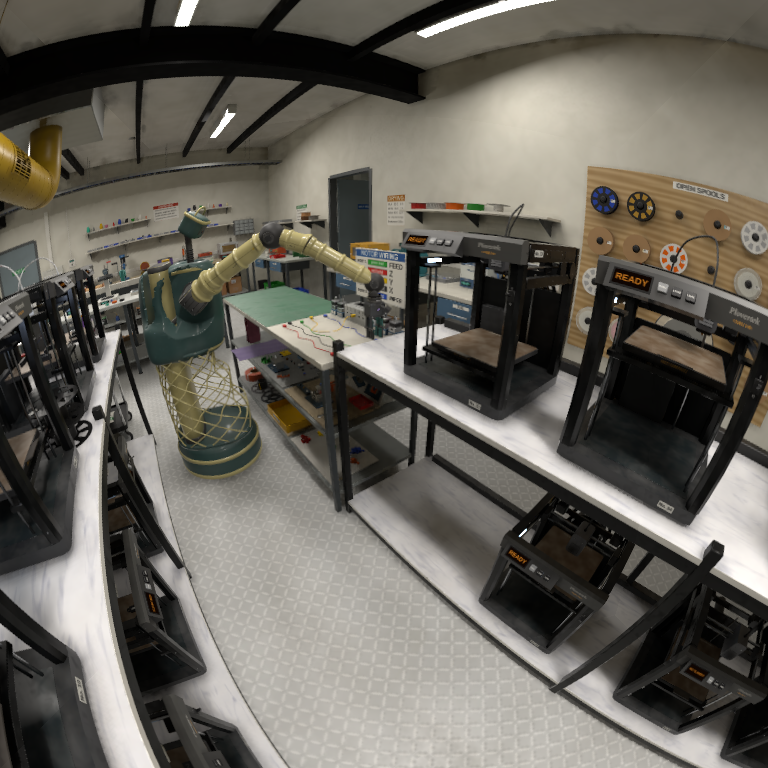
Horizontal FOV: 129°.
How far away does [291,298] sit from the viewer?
231.1cm

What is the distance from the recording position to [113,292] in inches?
122.77

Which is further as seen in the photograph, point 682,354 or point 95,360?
point 95,360

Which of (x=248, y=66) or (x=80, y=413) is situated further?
(x=248, y=66)

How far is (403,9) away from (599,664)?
3.605m

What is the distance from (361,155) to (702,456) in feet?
14.643

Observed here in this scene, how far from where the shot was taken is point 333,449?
59.29 inches

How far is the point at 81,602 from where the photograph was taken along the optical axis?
328 mm

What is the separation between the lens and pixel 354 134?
3586mm

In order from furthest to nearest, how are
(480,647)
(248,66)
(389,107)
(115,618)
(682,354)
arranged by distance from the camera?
1. (389,107)
2. (248,66)
3. (480,647)
4. (682,354)
5. (115,618)

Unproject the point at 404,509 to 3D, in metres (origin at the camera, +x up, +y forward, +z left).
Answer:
(-0.615, 1.598, -0.100)

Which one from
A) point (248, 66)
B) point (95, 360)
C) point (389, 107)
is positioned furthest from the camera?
point (389, 107)

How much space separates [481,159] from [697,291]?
9.181 feet

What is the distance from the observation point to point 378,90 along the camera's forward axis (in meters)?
2.413

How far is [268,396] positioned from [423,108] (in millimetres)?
3177

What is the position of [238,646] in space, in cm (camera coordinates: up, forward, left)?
(-104.1, 98.8, 57.7)

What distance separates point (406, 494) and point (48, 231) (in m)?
7.062

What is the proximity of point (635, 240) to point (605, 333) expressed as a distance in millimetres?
1880

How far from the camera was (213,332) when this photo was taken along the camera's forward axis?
1.640 metres

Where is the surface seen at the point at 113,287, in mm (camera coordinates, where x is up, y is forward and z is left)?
(1158, 3089, 3245)

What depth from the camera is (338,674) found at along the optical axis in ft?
3.063

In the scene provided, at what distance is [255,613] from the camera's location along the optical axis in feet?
3.739

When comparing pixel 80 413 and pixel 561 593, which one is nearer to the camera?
pixel 80 413
